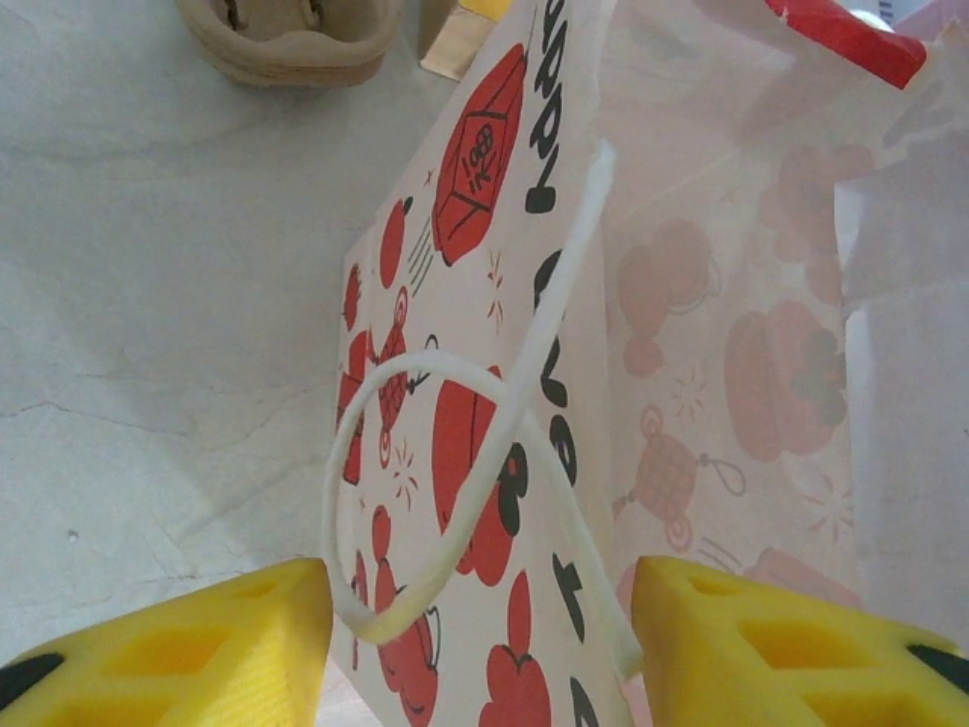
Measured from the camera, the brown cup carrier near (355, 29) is 31.1 cm away.
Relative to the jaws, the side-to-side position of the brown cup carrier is 6.4 cm left.
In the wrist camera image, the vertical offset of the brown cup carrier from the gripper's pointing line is 9.5 cm up.
